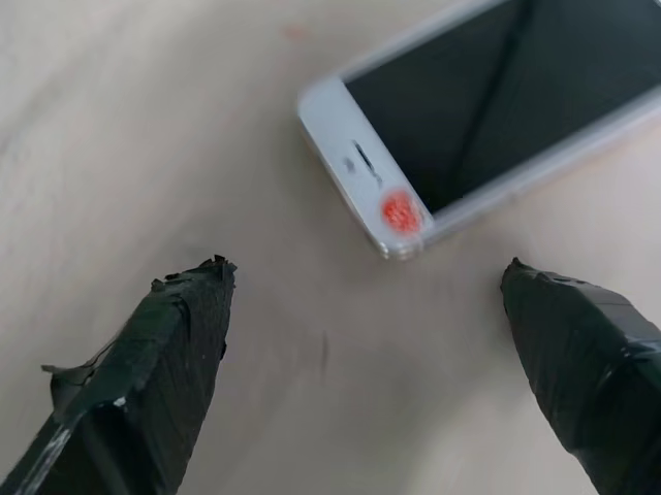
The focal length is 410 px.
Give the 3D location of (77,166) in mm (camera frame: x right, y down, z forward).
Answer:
(-74, -24, 121)

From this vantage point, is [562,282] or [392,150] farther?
[392,150]

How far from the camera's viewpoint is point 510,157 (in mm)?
99

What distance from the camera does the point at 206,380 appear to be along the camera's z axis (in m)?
0.08

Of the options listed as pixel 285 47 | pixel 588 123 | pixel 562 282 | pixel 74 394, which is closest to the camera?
pixel 74 394

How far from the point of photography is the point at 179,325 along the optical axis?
6.8cm

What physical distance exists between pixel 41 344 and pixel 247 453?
64mm

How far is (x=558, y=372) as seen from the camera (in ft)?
0.24

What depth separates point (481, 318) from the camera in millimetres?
96

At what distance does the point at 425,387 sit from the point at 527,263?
3.8 cm

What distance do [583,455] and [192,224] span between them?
0.326 feet

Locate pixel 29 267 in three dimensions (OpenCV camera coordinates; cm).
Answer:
(-8.4, 0.6, 11.4)

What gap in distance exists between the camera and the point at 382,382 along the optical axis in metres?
0.10

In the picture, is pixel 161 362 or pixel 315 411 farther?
pixel 315 411

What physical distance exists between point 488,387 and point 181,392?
6.5 centimetres

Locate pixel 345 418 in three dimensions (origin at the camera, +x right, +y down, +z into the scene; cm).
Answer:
(0.4, 3.9, 9.3)

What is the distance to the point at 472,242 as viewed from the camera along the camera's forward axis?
3.97 inches

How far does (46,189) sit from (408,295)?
0.11 metres

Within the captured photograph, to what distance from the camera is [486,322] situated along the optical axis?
96 mm

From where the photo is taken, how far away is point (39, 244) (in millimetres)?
116

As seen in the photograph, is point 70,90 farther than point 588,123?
Yes

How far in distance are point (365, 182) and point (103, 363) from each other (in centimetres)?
6.8

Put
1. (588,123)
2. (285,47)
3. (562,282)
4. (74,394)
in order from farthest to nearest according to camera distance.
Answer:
(285,47), (588,123), (562,282), (74,394)
